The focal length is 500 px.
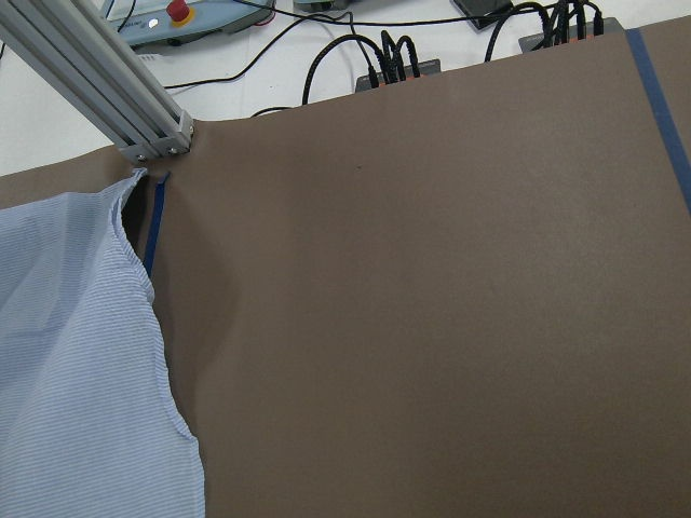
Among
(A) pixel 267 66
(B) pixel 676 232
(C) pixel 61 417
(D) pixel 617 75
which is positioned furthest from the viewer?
(A) pixel 267 66

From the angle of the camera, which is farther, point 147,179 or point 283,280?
point 147,179

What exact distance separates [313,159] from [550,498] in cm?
29.1

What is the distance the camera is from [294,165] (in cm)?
41.7

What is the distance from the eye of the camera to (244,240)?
0.398m

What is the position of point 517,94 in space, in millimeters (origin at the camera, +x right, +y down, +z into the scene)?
(131, -125, 383)

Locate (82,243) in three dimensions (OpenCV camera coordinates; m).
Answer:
(-0.236, -0.012, 0.445)

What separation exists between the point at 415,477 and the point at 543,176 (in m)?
0.216

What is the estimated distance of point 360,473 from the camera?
0.972ft

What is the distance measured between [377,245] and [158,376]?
0.593 ft

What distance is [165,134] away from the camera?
43.6 cm

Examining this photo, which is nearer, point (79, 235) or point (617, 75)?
point (617, 75)

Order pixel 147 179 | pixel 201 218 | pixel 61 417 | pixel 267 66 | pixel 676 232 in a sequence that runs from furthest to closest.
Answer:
pixel 267 66, pixel 147 179, pixel 201 218, pixel 61 417, pixel 676 232

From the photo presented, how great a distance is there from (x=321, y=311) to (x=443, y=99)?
197 mm

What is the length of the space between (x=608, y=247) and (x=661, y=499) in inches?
5.62

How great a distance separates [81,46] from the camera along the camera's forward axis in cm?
35.8

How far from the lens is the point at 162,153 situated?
0.457 metres

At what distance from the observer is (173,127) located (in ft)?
1.414

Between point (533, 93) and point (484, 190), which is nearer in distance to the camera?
point (484, 190)

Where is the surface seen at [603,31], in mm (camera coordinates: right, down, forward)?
(244, -215, 474)

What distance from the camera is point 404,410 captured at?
305mm

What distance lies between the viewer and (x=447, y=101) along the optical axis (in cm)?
39.9

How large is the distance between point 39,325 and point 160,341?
14.8 cm
